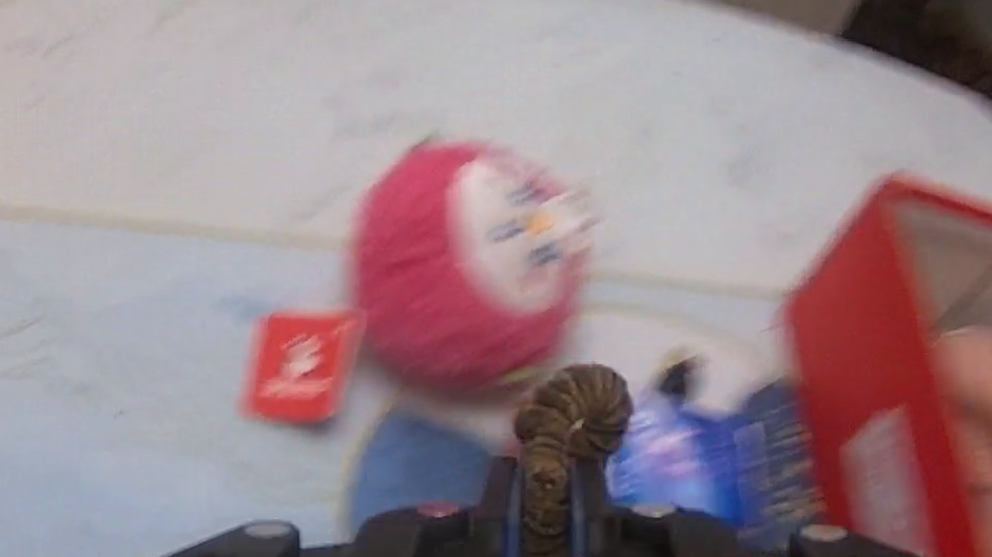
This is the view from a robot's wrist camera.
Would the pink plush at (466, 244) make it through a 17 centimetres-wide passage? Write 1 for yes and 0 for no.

1

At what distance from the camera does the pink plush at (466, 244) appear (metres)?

0.289 metres

